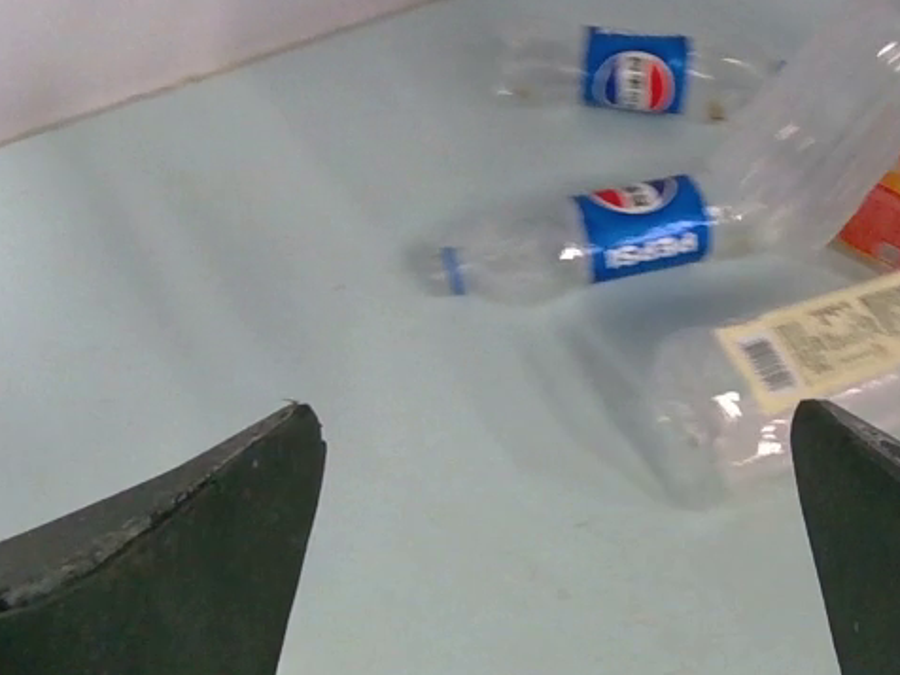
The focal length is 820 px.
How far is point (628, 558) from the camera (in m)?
0.407
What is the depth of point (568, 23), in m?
0.702
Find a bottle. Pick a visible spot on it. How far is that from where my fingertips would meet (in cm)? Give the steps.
Where the fingertips would meet: pixel (550, 420), depth ≈ 14.9 cm
Bottle: pixel (649, 74), depth ≈ 58.3 cm
Forward = object depth − fingertip depth = 58.3 − 14.9 = 43.4 cm
Right of the fingertips ≈ 6.4 cm
Down from the fingertips ≈ -19.6 cm
Total distance = √(forward² + right² + down²) = √(43.4² + 6.4² + (-19.6)²) = 48.0 cm
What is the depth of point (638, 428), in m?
0.454
